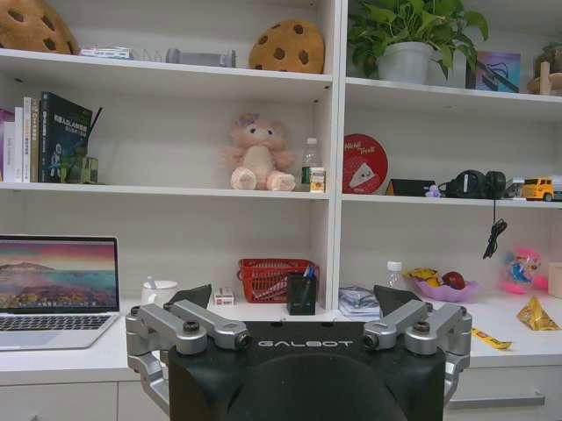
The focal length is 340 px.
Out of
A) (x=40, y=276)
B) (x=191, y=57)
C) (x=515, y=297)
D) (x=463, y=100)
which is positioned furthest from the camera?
(x=515, y=297)

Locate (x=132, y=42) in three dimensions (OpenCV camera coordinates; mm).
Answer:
(-491, -579, 1154)

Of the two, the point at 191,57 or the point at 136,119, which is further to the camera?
the point at 136,119

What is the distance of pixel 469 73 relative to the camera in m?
1.157

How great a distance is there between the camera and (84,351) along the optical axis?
68.4 centimetres

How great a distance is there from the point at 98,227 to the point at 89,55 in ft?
1.760

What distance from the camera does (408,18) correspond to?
107.2cm

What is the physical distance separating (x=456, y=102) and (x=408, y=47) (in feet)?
0.841

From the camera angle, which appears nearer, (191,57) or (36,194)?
(191,57)

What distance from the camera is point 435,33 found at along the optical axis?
110.3cm

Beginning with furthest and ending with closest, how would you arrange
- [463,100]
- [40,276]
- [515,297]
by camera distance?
1. [515,297]
2. [463,100]
3. [40,276]

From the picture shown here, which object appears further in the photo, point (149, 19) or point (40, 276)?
point (149, 19)

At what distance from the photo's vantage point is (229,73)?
96.5 cm

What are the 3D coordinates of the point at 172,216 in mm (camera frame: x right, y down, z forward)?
(-361, 11, 1186)

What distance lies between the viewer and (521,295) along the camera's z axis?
1.271m

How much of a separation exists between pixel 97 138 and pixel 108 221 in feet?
0.930

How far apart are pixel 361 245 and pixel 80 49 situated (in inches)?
46.46

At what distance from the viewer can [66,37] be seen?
3.449 ft

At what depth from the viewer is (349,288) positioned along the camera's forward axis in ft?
3.597

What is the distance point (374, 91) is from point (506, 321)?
781mm

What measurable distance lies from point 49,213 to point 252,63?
0.840m

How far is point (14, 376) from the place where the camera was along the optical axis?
60.3 cm

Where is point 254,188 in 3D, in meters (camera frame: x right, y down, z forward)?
(-0.068, -0.074, 1.024)
